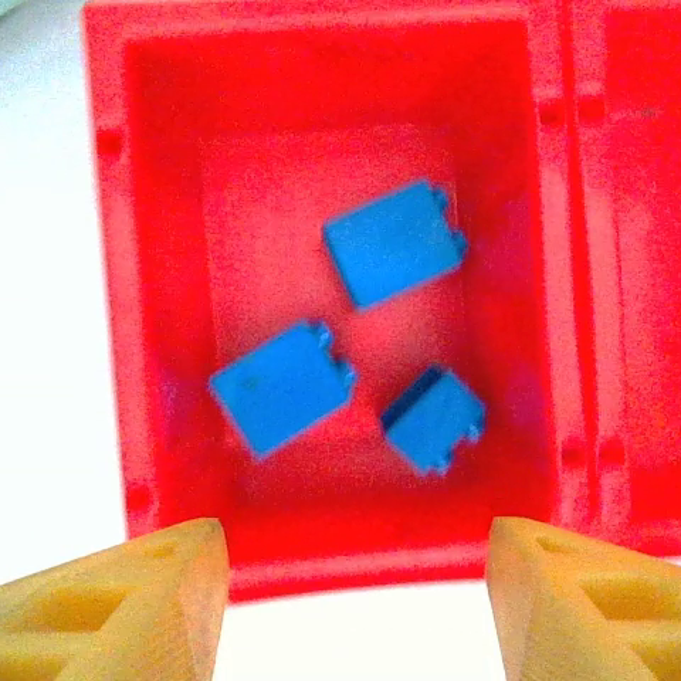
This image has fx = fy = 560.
Query: How far forward is the red tray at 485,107, measured from the fingertips along where the gripper points? Round it.
Result: approx. 0.12 metres
Query: left/right + up/down from the gripper axis to the blue block at 392,244
Round it.
Result: right: 0.01 metres / up: 0.02 metres
Query: Quick check: fingertips to the blue lego at 439,412, along the approach axis, how far? Round it.
Result: approx. 0.09 metres
